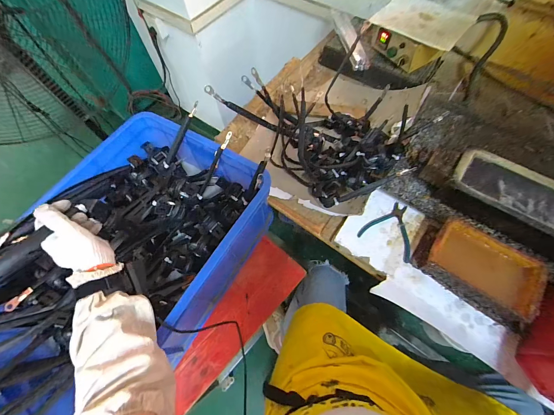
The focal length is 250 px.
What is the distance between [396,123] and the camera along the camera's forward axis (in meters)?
0.734

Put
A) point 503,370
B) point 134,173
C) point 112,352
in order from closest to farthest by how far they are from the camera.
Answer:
point 112,352
point 503,370
point 134,173

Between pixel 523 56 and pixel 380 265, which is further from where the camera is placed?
pixel 523 56

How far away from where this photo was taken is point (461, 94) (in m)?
0.844

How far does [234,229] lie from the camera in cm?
51.6

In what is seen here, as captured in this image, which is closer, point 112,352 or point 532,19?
point 112,352

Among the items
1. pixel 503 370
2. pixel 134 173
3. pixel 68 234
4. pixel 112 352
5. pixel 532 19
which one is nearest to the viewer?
pixel 112 352

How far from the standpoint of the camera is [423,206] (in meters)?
0.663

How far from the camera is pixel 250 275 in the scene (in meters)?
0.673

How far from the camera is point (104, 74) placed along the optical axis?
5.273 feet

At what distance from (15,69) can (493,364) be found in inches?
61.69

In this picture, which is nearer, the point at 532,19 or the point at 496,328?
the point at 496,328

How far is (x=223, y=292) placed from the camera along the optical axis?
0.651 m

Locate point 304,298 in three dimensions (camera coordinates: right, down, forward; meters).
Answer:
(0.079, 0.260, 0.721)

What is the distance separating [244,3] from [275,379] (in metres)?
1.492

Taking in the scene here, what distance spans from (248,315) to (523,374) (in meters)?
0.555

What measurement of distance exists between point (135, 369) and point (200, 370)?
0.310 metres

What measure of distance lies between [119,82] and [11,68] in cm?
87.4

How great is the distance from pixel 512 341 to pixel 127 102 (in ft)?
7.093

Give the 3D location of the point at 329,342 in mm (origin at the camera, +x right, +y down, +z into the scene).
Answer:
(118, 307, 572)

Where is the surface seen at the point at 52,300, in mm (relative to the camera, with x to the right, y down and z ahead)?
(-484, 202, 544)

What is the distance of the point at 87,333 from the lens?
0.342 m

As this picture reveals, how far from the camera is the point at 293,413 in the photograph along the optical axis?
42.1 cm
